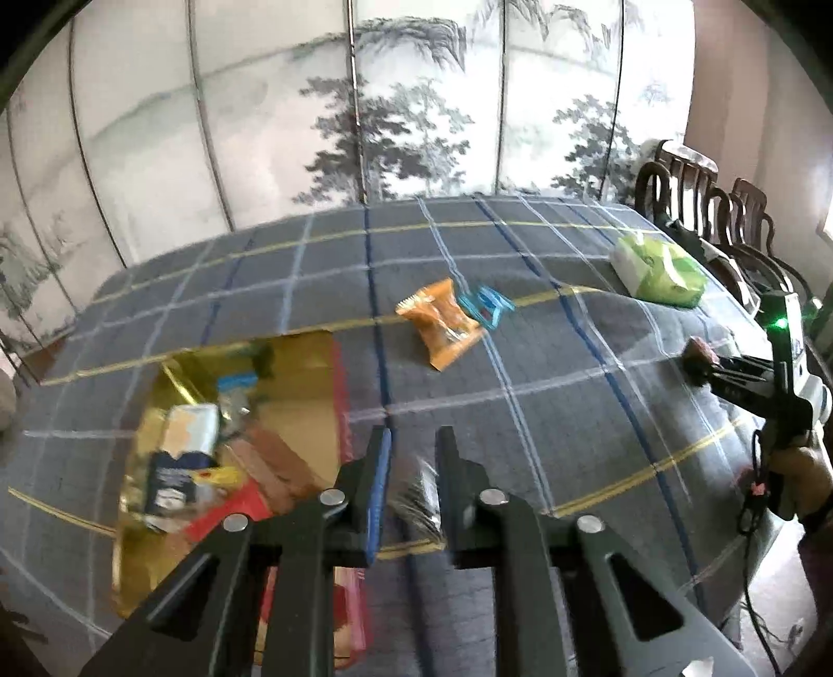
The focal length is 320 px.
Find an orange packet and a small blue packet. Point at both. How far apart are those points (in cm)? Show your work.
Orange packet: pixel (446, 330), depth: about 28.3 cm
Small blue packet: pixel (490, 304), depth: about 30.8 cm
Offset in the image plane: about 5.4 cm
Depth offset = 30.8 - 28.3 = 2.5 cm
Straight-line distance = sqrt(offset in the image plane^2 + depth offset^2) = sqrt(5.4^2 + 2.5^2) = 6.0 cm
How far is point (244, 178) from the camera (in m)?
0.829
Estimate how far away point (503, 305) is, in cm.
31.7
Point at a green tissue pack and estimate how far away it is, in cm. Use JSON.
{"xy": [655, 268], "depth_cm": 32.2}
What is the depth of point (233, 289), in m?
0.389
